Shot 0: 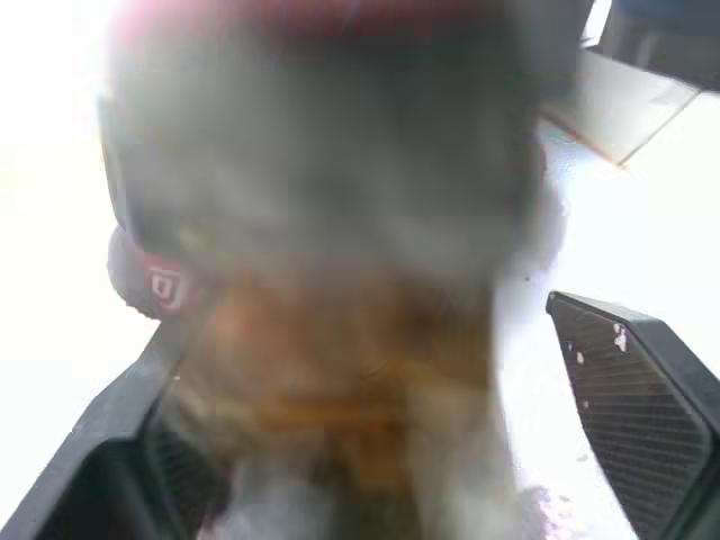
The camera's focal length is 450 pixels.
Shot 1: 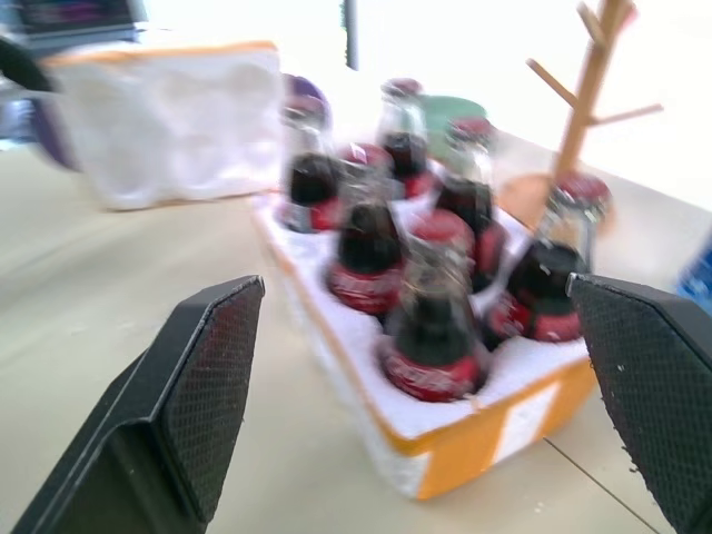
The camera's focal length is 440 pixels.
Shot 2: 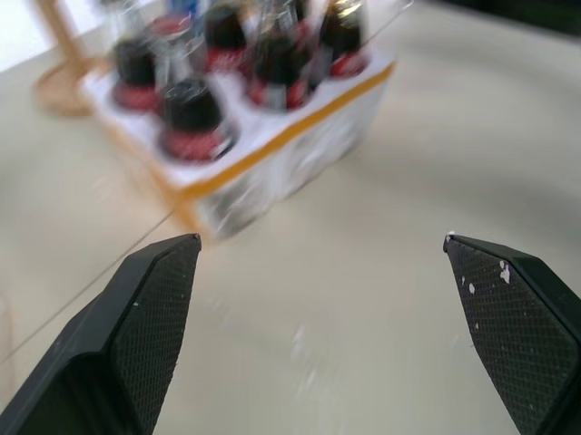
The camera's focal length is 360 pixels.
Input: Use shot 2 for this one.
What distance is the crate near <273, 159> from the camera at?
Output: Measured from the camera, the crate near <273, 159> is 313 mm away.
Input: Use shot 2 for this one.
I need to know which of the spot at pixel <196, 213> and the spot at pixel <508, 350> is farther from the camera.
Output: Of the two, the spot at pixel <196, 213> and the spot at pixel <508, 350>, the farther is the spot at pixel <196, 213>.
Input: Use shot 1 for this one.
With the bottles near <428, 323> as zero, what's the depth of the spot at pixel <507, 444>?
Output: The spot at pixel <507, 444> is more remote from the camera than the bottles near <428, 323> by 50 mm.
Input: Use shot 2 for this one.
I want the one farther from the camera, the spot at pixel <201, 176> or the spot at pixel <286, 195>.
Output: Of the spot at pixel <201, 176> and the spot at pixel <286, 195>, the one sitting further away is the spot at pixel <286, 195>.
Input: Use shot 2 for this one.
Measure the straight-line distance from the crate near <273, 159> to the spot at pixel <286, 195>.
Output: A string stretched from the crate near <273, 159> to the spot at pixel <286, 195> would measure 62 mm.
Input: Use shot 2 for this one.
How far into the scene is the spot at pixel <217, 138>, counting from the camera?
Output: The z-distance from the camera to the spot at pixel <217, 138> is 274 mm.
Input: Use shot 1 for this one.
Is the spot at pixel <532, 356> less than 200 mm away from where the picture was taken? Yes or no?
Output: no
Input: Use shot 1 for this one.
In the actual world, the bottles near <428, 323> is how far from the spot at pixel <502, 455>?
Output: The distance of the bottles near <428, 323> from the spot at pixel <502, 455> is about 122 mm.
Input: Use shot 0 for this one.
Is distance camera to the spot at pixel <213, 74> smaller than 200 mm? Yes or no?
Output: yes
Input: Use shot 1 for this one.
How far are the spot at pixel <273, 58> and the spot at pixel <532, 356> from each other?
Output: As the crow flies, the spot at pixel <273, 58> to the spot at pixel <532, 356> is 397 mm.
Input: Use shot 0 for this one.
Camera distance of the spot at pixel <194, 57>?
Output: From where the picture was taken, the spot at pixel <194, 57> is about 77 mm away.
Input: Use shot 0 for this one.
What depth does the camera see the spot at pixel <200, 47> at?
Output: In camera coordinates, the spot at pixel <200, 47> has a depth of 77 mm.
